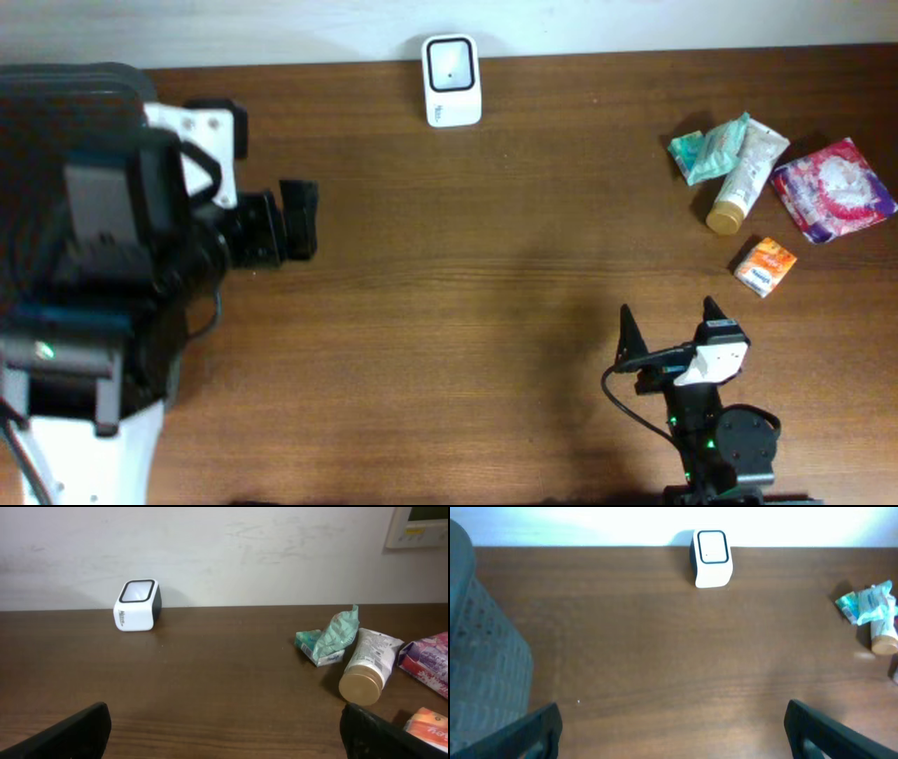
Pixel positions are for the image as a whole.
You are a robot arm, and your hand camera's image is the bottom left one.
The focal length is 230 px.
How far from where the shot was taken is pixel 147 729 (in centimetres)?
29.5

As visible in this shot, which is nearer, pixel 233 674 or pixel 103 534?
pixel 233 674

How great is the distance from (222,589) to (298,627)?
0.23 meters

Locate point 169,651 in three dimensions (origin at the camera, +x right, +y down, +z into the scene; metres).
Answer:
(-0.104, 0.039, 0.453)

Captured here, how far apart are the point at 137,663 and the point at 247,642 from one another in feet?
0.71

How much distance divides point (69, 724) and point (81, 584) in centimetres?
68.4

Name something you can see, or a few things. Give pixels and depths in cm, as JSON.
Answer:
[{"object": "beige wall panel", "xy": [420, 523], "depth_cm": 48.5}, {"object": "pale wall", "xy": [209, 549], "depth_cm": 56.7}]

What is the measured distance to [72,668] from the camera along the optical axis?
42.0 centimetres

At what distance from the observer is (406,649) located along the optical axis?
356 millimetres

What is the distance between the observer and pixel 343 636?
1.111 feet

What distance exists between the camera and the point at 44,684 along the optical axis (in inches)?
15.06

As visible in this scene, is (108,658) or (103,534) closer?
(108,658)

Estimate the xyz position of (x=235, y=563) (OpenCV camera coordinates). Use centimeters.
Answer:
(3.4, -17.5, 57.9)

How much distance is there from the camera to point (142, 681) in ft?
1.24

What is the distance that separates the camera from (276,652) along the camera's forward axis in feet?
1.41

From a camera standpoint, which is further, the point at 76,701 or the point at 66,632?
the point at 66,632

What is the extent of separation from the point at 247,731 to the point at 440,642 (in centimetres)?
31.4

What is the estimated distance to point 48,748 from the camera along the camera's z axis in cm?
6.4
